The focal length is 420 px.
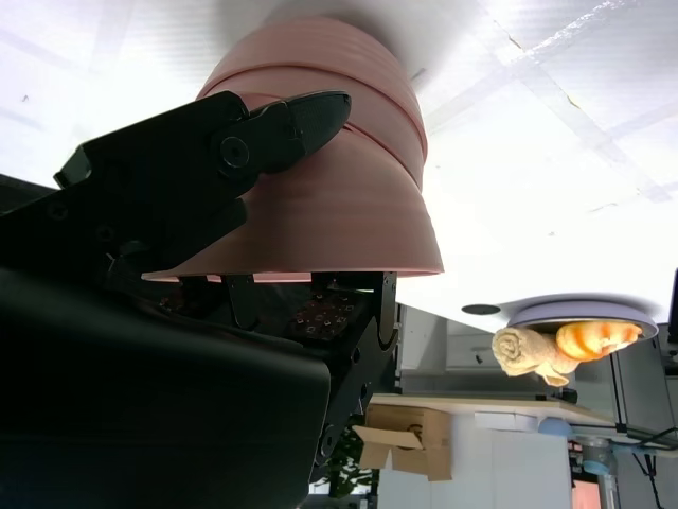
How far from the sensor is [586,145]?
0.274 metres

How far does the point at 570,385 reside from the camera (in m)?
1.583

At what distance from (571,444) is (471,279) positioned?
1688 millimetres

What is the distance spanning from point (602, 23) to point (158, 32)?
0.739 feet

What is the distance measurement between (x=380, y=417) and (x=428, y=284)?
62.28 inches

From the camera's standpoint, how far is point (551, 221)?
369 millimetres

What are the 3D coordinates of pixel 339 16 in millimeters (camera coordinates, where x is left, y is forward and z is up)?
(1, 206, 120)

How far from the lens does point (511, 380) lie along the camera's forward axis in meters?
1.633

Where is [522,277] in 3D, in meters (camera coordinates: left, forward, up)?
(-0.215, 0.494, -0.024)

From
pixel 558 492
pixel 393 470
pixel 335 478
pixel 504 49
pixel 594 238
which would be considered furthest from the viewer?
pixel 335 478

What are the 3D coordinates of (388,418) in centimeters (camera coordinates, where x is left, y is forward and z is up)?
(-21.7, 194.6, -75.1)

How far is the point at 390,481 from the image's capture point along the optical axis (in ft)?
7.002

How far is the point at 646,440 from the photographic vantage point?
168.7 cm

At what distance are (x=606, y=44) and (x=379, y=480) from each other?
2351 mm

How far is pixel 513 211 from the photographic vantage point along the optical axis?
14.25 inches

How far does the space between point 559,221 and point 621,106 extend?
0.142m

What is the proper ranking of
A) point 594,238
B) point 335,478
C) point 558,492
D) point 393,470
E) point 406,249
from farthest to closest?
point 335,478 → point 393,470 → point 558,492 → point 594,238 → point 406,249

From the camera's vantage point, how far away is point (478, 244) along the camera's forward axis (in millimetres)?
429

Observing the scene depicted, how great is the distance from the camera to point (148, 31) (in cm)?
22.4

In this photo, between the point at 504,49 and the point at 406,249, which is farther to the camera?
the point at 504,49

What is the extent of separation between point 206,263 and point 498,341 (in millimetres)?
542

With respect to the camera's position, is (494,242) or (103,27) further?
(494,242)

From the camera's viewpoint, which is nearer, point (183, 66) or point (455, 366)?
point (183, 66)
